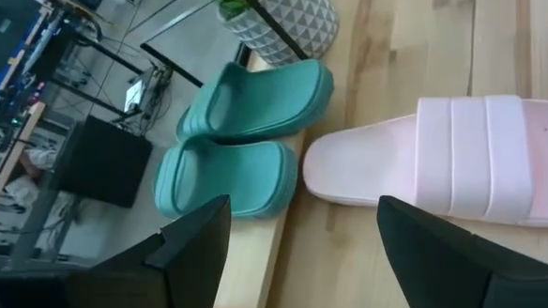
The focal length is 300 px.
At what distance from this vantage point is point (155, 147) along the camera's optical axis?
2.716 meters

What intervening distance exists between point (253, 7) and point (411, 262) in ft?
1.071

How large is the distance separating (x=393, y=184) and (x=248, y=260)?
0.170 metres

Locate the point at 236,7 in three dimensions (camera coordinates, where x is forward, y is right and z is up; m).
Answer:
(0.387, -0.047, 0.187)

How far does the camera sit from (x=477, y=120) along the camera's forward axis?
0.731 ft

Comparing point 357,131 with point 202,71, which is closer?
point 357,131

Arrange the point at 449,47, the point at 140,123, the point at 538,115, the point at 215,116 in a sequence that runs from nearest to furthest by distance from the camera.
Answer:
the point at 538,115, the point at 449,47, the point at 215,116, the point at 140,123

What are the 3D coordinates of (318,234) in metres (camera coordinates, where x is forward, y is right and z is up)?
(0.333, 0.049, -0.088)

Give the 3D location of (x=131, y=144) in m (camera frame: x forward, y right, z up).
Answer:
(2.604, -1.215, 0.084)

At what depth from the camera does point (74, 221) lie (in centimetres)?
294.2

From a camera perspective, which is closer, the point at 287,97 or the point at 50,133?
the point at 287,97

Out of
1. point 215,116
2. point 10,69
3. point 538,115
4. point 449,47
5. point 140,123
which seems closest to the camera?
point 538,115

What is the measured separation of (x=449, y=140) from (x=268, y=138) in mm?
188

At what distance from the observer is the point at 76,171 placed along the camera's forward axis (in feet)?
7.470

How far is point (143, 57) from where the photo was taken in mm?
3519

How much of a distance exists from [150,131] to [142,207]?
78.6 centimetres

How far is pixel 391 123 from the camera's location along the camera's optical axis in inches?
11.67

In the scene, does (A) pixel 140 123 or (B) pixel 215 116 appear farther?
(A) pixel 140 123

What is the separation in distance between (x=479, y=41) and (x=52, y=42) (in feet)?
10.214

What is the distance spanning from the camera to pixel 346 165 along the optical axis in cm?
31.6

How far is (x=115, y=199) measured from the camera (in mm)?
2485

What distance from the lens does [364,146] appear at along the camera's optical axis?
31.0cm

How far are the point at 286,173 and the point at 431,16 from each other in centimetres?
24.9
